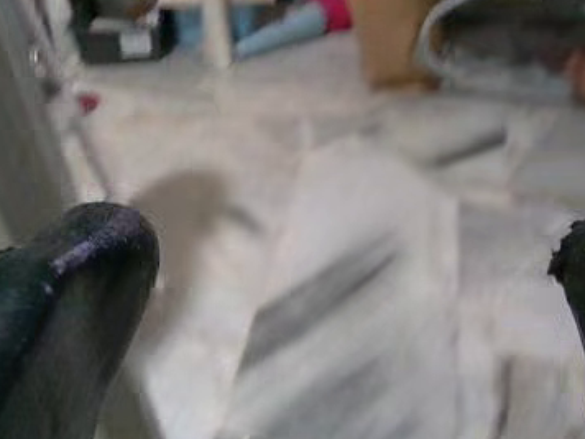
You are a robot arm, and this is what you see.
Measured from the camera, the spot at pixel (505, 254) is 45 inches away.
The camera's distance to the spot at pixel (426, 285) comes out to 43 inches.
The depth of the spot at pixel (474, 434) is 35 inches.
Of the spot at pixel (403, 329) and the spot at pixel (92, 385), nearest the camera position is the spot at pixel (92, 385).
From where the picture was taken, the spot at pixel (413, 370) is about 38 inches away.
